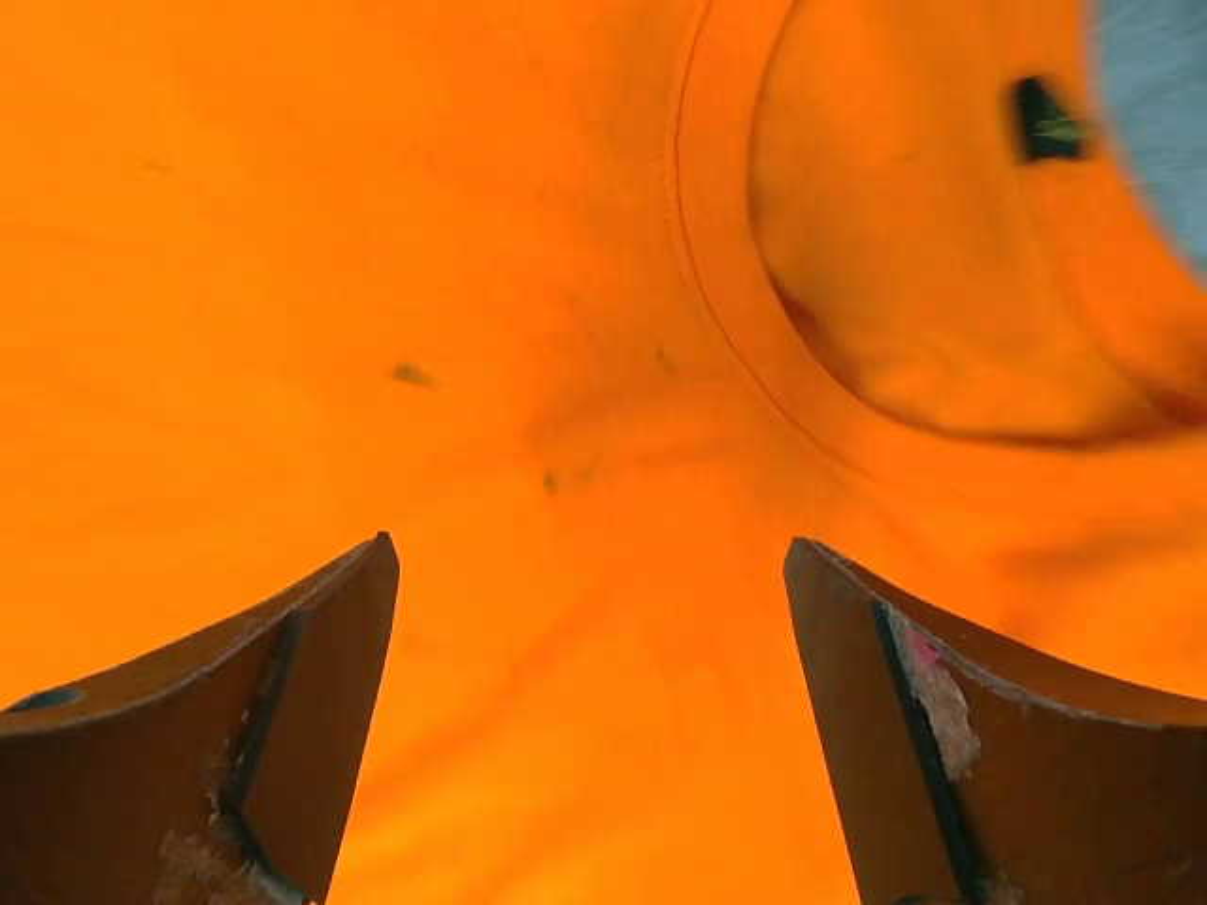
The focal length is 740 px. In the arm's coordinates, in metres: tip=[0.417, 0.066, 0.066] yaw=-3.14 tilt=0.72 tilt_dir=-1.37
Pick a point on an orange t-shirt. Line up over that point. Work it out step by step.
Orange t-shirt: at (408, 268)
Where the gripper would land: (624, 500)
Error right in the picture ≈ -0.058 m
Error up in the picture ≈ 0.062 m
Picture right, in the arm's axes = (cos(yaw), sin(yaw)) = (cos(-3.14), sin(-3.14)) = (-1.000, -0.002)
Picture up, in the arm's axes = (-sin(yaw), cos(yaw)) = (0.002, -1.000)
Move = error right · picture right + error up · picture up = -0.058 · (-1.000, -0.002) + 0.062 · (0.002, -1.000) = (0.058, -0.062) m
New position = tip + move = (0.417, 0.066) + (0.058, -0.062) = (0.475, 0.004) m
Length of the move = √(0.058² + (-0.062)²) = 0.085 m
Lined up before moving (within 0.02 m)? 0.085 ≥ 0.02, so no
